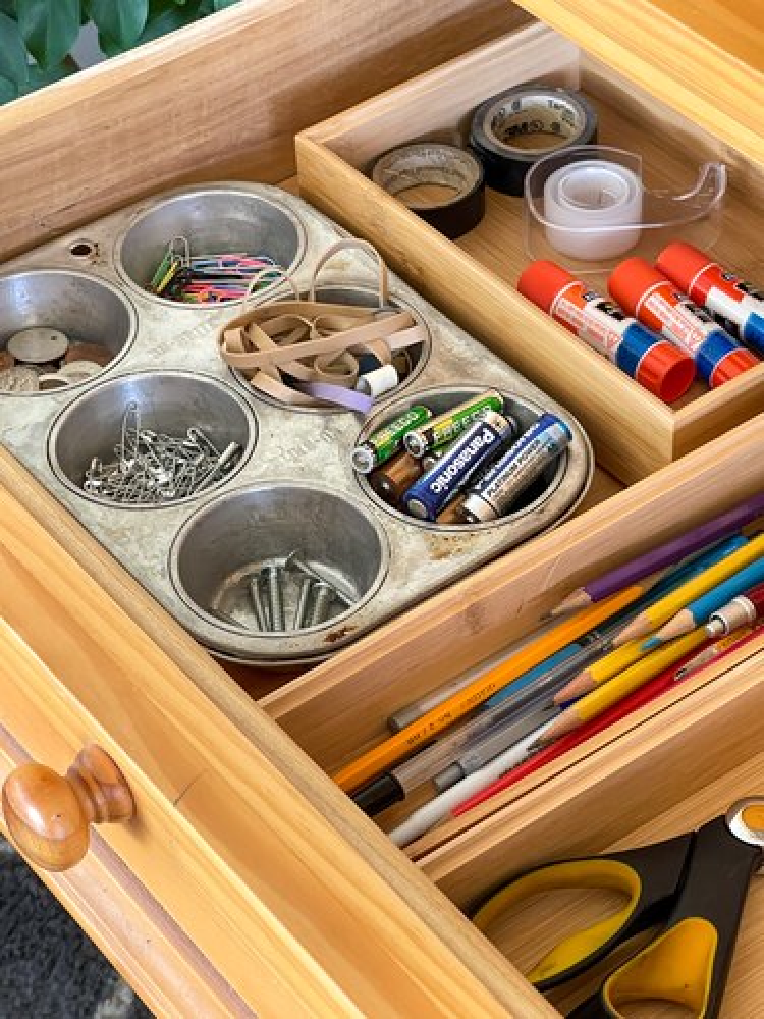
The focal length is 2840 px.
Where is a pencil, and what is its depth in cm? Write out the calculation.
Pixel: (479, 691)
Opposite edges: (341, 785), (634, 585)
Span in pixels = sqrt((634 - 341)^2 + (785 - 585)^2) = 355 px
Actual span ≈ 11.6 cm
Depth = focal length * actual span / span in pixels = 2840 * 11.6 / 355 = 92.8 cm
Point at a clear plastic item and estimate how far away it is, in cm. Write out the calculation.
Pixel: (614, 208)
Opposite edges: (526, 210), (722, 206)
Span in pixels = sqrt((722 - 526)^2 + (210 - 206)^2) = 196 px
Actual span ≈ 7.5 cm
Depth = focal length * actual span / span in pixels = 2840 * 7.5 / 196 = 108.7 cm
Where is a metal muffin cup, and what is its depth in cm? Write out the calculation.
Pixel: (536, 494)
Opposite edges: (359, 437), (589, 484)
Span in pixels = sqrt((589 - 359)^2 + (484 - 437)^2) = 235 px
Actual span ≈ 8.1 cm
Depth = focal length * actual span / span in pixels = 2840 * 8.1 / 235 = 97.9 cm
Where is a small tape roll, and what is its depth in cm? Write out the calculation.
Pixel: (528, 131)
Opposite edges: (479, 155), (587, 100)
Span in pixels = sqrt((587 - 479)^2 + (155 - 100)^2) = 121 px
Actual span ≈ 4.8 cm
Depth = focal length * actual span / span in pixels = 2840 * 4.8 / 121 = 112.7 cm
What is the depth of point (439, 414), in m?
1.02
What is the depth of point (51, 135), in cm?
105.5
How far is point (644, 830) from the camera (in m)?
0.91
